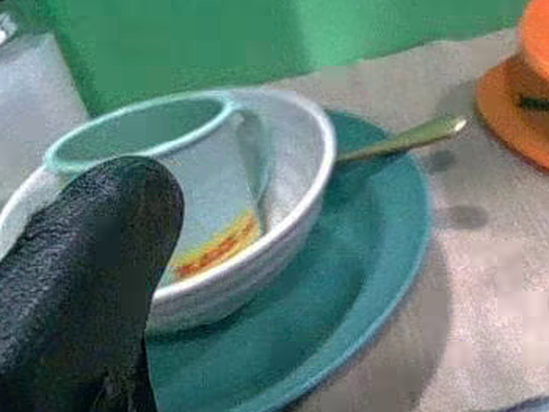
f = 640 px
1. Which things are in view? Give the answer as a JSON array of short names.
["black gripper finger", "mug", "white bowl", "teal plate", "utensil handle", "orange dishware", "light cloth"]
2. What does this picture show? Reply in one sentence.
A dark gripper finger is in front of a pale mug resting in a white bowl on a teal plate, with a utensil handle sticking out and orange dishware nearby on a light cloth.
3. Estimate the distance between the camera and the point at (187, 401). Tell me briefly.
Maybe 10.1 inches.
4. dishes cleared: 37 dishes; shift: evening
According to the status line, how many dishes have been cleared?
37 dishes
